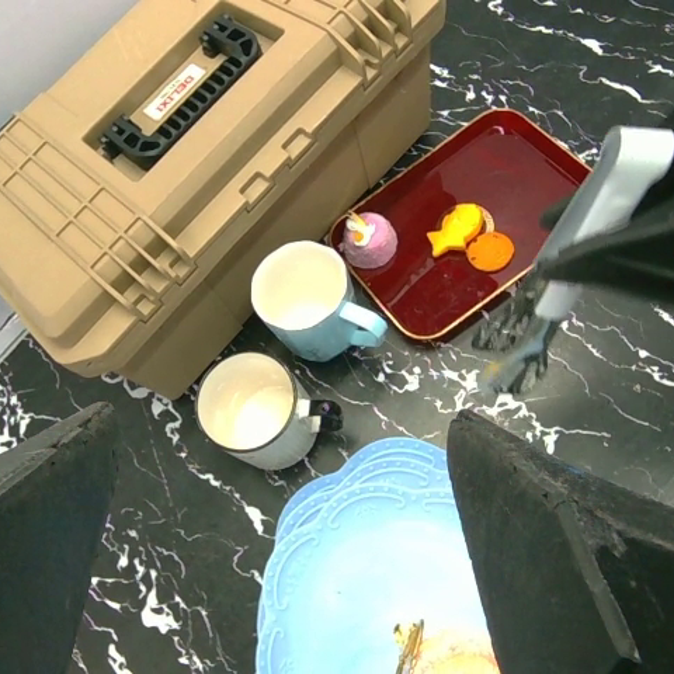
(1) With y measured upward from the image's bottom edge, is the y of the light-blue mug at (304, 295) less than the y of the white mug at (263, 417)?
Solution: No.
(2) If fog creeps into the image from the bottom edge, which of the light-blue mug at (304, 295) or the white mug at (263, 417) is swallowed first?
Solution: The white mug.
